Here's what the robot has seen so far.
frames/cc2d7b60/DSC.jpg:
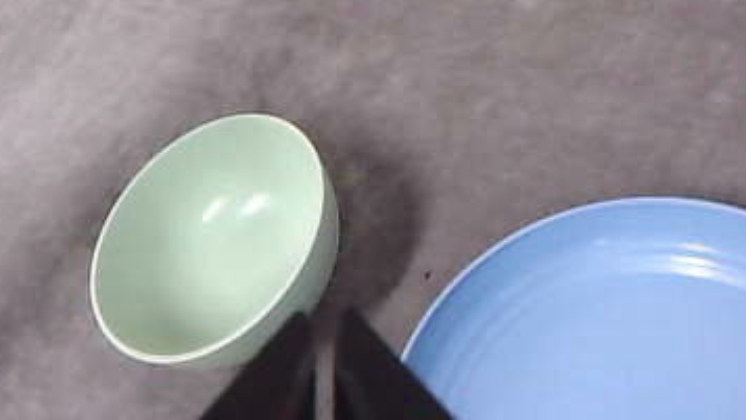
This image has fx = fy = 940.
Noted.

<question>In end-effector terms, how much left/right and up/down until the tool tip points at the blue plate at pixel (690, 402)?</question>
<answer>right 139mm / down 157mm</answer>
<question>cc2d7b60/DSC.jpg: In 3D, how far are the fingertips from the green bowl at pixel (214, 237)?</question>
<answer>approximately 407mm</answer>
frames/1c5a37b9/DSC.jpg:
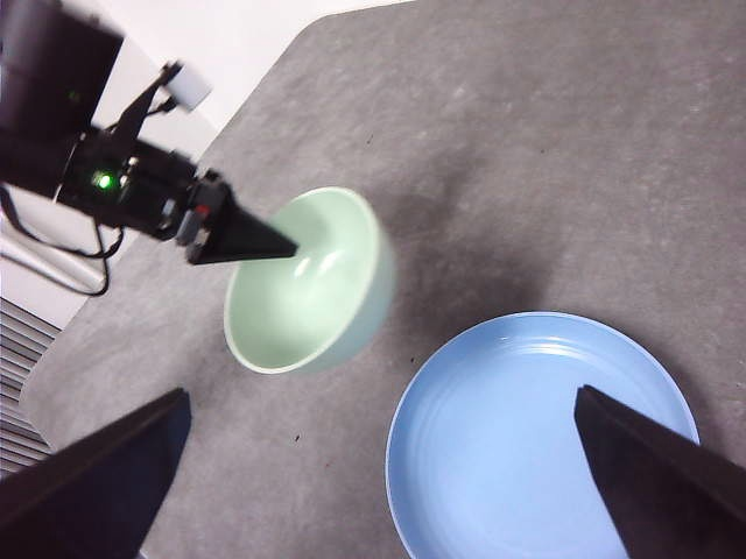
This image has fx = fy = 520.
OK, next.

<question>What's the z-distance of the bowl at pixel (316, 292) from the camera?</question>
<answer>approximately 419mm</answer>
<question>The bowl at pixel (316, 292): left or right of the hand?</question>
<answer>left</answer>
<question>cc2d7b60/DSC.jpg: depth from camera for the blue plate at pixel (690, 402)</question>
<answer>approximately 355mm</answer>
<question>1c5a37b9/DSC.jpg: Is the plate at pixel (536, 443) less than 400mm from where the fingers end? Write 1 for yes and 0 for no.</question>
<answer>1</answer>
